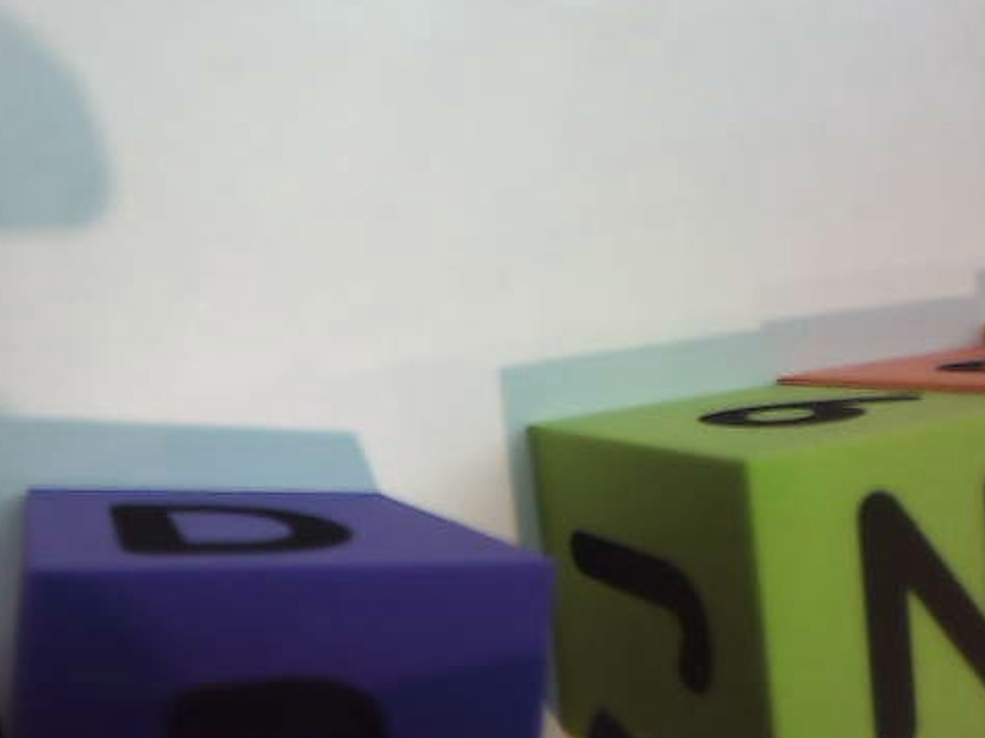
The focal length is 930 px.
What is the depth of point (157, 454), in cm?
13.1
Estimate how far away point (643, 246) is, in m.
0.156
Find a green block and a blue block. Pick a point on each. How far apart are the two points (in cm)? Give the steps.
Green block: at (757, 559), depth ≈ 10.3 cm
Blue block: at (266, 677), depth ≈ 8.4 cm
Gap across the image ≈ 5.2 cm
Depth gap = 10.3 − 8.4 = 1.9 cm
Distance = √(gap across the image² + depth gap²) = √(5.2² + 1.9²) = 5.5 cm
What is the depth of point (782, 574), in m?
0.104
